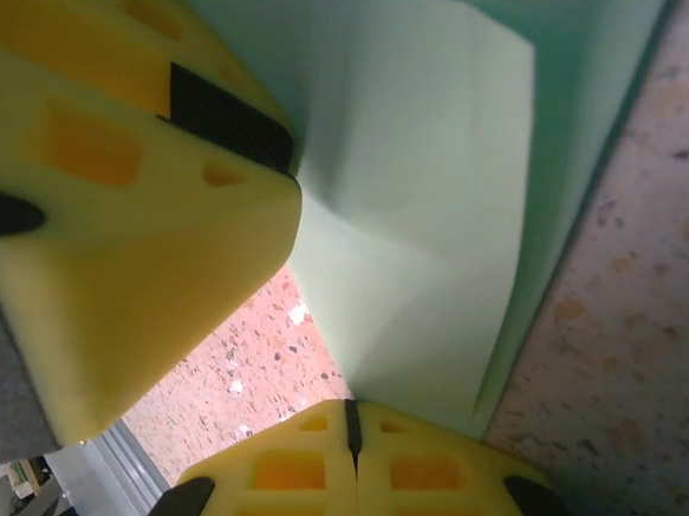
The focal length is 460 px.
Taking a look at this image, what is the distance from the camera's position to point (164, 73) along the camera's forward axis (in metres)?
0.07

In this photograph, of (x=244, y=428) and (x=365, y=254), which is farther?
(x=244, y=428)

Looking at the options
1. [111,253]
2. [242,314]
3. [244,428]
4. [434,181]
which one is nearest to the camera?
[111,253]

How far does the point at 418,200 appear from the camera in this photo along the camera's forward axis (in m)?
0.06

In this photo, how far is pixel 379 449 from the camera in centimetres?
7.0

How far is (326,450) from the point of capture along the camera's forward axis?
0.07 meters

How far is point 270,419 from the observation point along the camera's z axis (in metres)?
0.12

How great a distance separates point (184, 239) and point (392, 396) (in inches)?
2.04

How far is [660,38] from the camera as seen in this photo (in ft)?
0.13

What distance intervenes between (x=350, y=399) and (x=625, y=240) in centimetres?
6.2

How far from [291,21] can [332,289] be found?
45mm

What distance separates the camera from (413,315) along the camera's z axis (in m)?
0.07

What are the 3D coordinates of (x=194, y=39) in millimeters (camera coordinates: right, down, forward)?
(-24, -35, 74)

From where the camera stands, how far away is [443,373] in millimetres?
73

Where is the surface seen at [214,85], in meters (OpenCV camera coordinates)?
(-0.019, -0.025, 0.068)

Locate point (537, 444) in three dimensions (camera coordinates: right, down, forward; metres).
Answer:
(0.028, 0.027, 0.065)

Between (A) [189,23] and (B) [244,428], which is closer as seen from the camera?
(A) [189,23]

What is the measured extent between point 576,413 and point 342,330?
42 millimetres

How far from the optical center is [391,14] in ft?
0.19

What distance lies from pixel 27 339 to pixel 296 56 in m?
0.05

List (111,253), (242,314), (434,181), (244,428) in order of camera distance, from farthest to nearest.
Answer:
(244,428) → (242,314) → (434,181) → (111,253)

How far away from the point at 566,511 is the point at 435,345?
27 mm

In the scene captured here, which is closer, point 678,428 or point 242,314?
point 678,428
